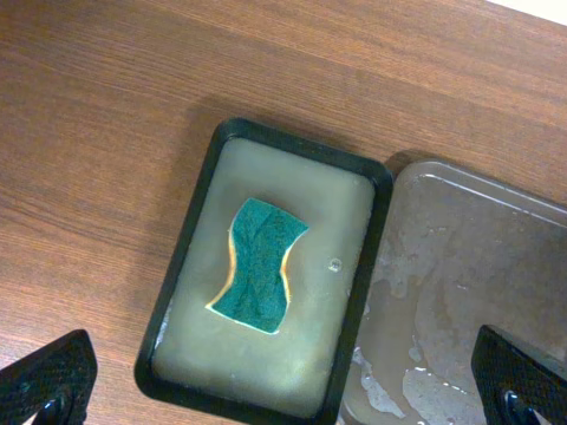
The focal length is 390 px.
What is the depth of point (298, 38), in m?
0.450
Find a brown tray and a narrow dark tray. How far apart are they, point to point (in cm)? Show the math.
Brown tray: pixel (494, 259), depth ≈ 42.7 cm
Narrow dark tray: pixel (163, 390), depth ≈ 35.2 cm
Gap in the image plane ≈ 36.4 cm
Depth gap = 42.7 − 35.2 = 7.5 cm
Distance = √(gap in the image plane² + depth gap²) = √(36.4² + 7.5²) = 37.2 cm
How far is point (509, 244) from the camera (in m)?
0.432
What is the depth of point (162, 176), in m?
0.401
